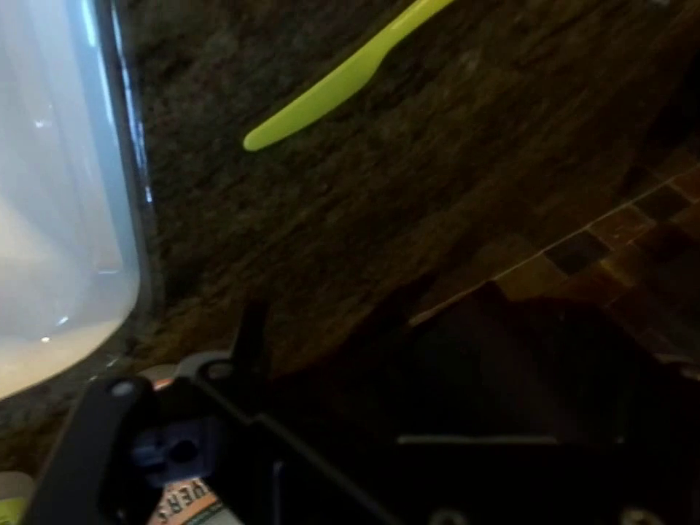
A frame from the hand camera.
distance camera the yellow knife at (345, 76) ~26.6 centimeters
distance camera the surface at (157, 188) ~24.1 centimeters
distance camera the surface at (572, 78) ~41.3 centimeters
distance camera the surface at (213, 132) ~23.8 centimeters
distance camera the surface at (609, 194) ~69.4 centimeters
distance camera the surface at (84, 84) ~21.2 centimeters
